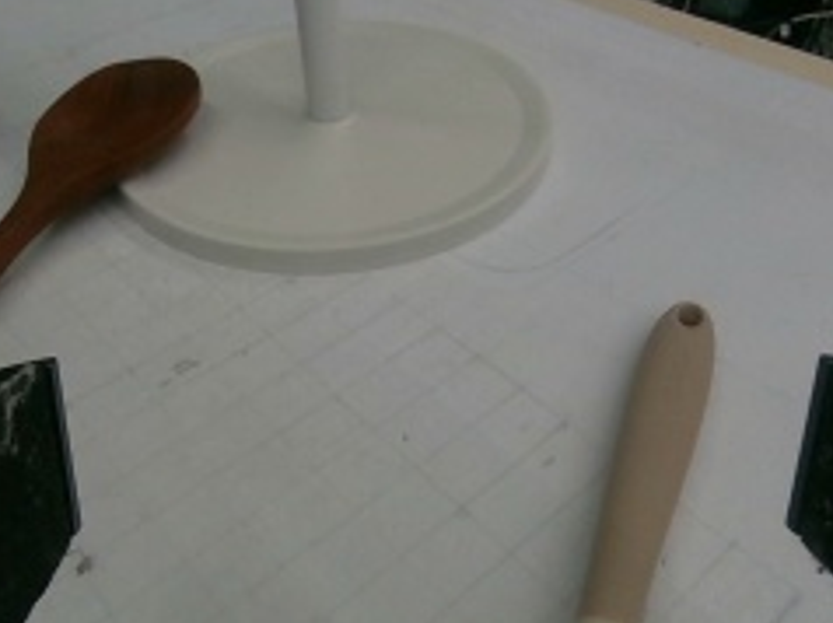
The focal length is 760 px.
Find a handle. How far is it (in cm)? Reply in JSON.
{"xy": [666, 397], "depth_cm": 22.8}
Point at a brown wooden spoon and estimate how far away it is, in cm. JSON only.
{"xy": [110, 124], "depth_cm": 35.3}
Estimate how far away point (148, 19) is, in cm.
48.4
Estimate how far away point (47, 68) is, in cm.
44.4
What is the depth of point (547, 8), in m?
0.461
